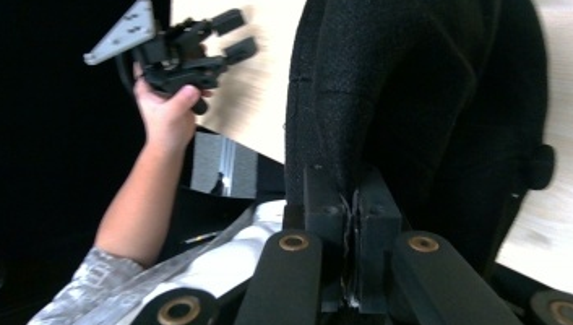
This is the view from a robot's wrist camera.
Check which of point [2, 182] and point [552, 117] is farther from the camera.
[a] point [552, 117]
[b] point [2, 182]
[b] point [2, 182]
i need the depth for point [234, 137]
[a] 21 in
[b] 43 in
[c] 10 in
[a] 21 in
How far off is point [234, 137] from point [80, 288]?
[a] 11 in
[b] 20 in
[c] 6 in
[a] 11 in
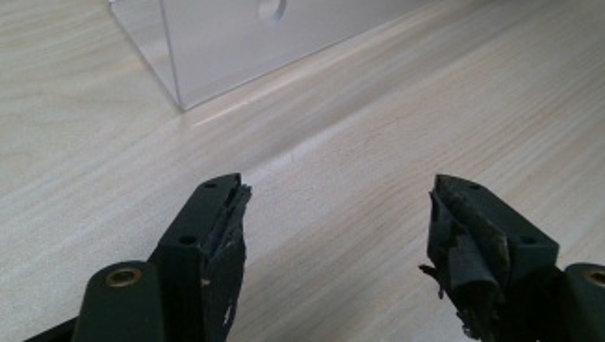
i need the depth for point [375, 311]
[a] 3 in
[b] 2 in
[c] 8 in
[d] 5 in
[d] 5 in
How far off is point [375, 311] from point [71, 331]?
[a] 4 in
[b] 2 in
[a] 4 in
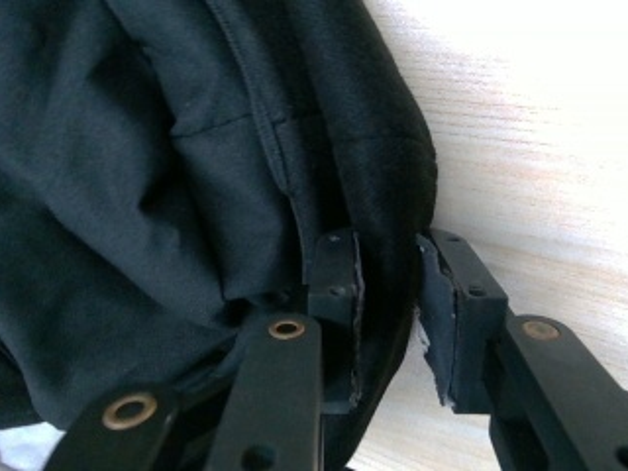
i need the depth for point [226, 156]
[a] 7 in
[b] 3 in
[c] 2 in
[d] 4 in
[d] 4 in
How far off is point [519, 209] from point [226, 156]?
[a] 4 in
[b] 2 in
[a] 4 in
